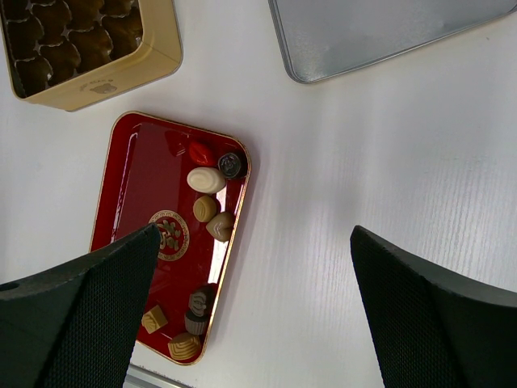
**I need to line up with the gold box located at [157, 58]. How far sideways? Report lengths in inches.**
3.7 in to the left

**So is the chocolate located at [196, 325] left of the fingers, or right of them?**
Left

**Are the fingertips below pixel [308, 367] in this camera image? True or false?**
False

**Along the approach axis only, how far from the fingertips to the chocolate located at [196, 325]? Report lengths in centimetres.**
1.9 cm

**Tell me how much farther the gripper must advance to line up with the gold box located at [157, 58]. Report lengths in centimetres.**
20.5 cm

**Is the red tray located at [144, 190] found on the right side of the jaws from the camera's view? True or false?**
False

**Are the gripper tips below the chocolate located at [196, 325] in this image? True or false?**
False

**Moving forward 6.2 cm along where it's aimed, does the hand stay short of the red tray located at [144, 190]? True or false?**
True

